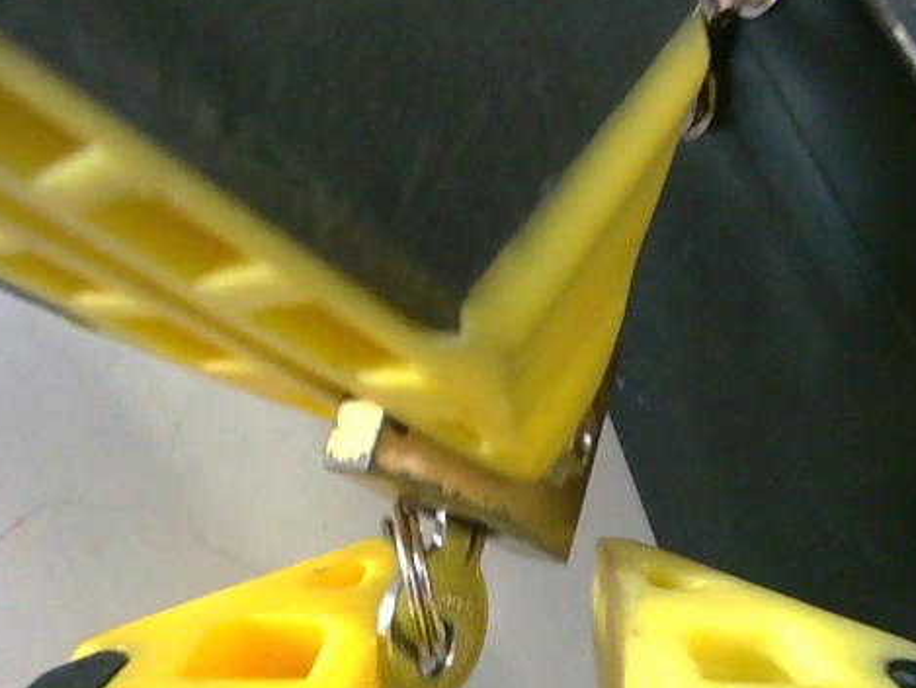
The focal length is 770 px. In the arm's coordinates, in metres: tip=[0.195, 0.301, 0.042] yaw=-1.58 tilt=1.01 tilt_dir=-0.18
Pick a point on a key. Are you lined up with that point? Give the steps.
Key: pixel (428, 657)
Spot straight below the gripper: (507, 575)
Gap right in the picture ≈ -0.013 m
Gap up in the picture ≈ -0.011 m
Picture right, in the arm's axes = (cos(yaw), sin(yaw)) = (cos(-1.58), sin(-1.58)) = (-0.009, -1.000)
Picture up, in the arm's axes = (-sin(yaw), cos(yaw)) = (1.000, -0.009)
Move = gap right · picture right + gap up · picture up = -0.013 · (-0.009, -1.000) + (-0.011) · (1.000, -0.009) = (-0.011, 0.013) m
Target = tip + move = (0.195, 0.301) + (-0.011, 0.013) = (0.184, 0.314) m
Length of the move = √((-0.011)² + 0.013²) = 0.017 m
Lined up (within 0.02 m)? 0.017 < 0.02, so yes
